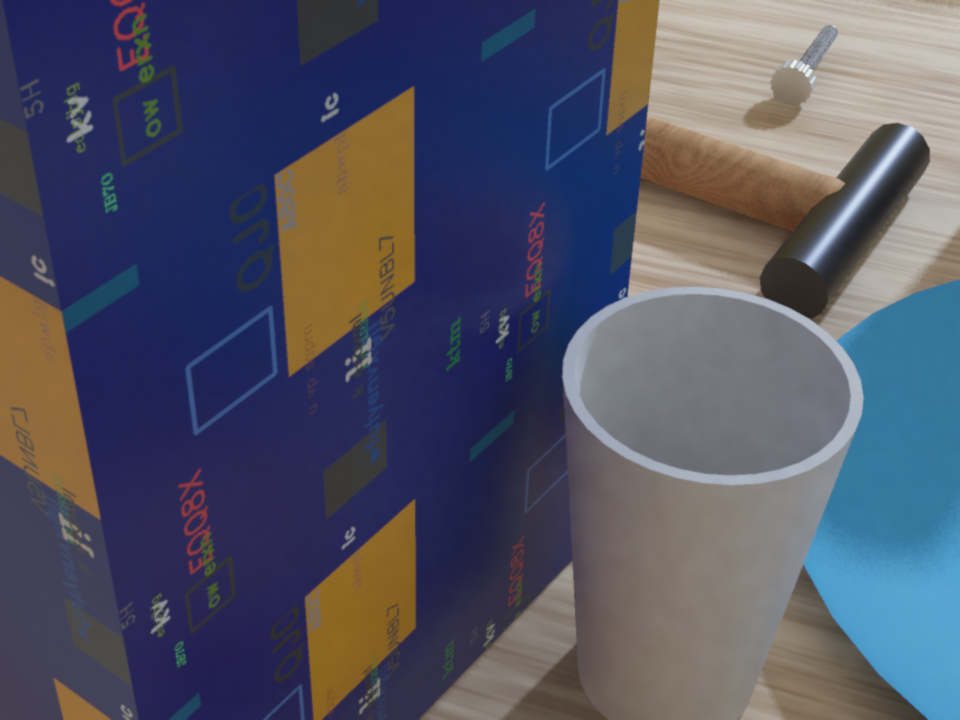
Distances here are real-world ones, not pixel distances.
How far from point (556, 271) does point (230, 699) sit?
0.431 ft

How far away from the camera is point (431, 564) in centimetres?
41.0

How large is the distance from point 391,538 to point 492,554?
0.200 ft

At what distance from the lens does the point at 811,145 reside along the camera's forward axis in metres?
0.678

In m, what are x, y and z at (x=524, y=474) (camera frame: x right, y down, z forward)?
(0.012, 0.031, 0.434)

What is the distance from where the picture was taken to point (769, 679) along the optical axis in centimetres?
46.0

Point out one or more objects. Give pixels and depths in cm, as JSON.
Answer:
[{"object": "cup", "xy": [684, 537], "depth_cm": 37.6}]

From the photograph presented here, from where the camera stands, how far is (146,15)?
24.3cm

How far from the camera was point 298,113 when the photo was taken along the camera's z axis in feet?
0.934

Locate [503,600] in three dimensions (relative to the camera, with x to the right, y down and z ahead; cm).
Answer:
(0.7, 7.0, 46.0)

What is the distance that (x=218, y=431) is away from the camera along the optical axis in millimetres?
306

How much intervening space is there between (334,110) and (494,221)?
0.076 m

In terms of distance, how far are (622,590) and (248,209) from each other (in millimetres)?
165

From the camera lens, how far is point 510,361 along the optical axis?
1.305 ft

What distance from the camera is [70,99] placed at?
0.238 m

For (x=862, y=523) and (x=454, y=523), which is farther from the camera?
(x=862, y=523)

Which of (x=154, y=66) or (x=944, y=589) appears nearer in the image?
(x=154, y=66)

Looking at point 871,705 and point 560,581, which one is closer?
point 871,705
